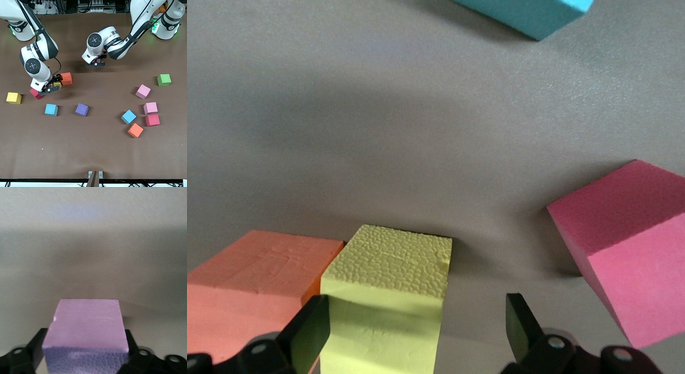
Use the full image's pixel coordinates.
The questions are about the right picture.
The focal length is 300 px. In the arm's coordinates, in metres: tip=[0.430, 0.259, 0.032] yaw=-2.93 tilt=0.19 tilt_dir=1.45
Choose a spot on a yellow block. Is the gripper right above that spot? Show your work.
Yellow block: pixel (385, 305)
Spot straight below the gripper: (417, 298)
Error right in the image ≈ -0.011 m
Error up in the image ≈ 0.017 m, after correcting for the viewing angle (in raw pixels, the point is below the landing spot)
Image right, in the arm's axes = (cos(yaw), sin(yaw)) = (cos(-2.93), sin(-2.93)) = (-0.978, -0.210)
Image up, in the arm's axes = (-sin(yaw), cos(yaw)) = (0.210, -0.978)
Move = error right × image right + error up × image up = -0.011 × (-0.978, -0.210) + 0.017 × (0.210, -0.978) = (0.014, -0.014) m
Target = tip + move = (0.430, 0.259) + (0.014, -0.014) = (0.444, 0.245) m
Distance to move = √(0.014² + (-0.014)²) = 0.01980 m
Lined up (within 0.02 m)? 0.01980 < 0.02, so yes
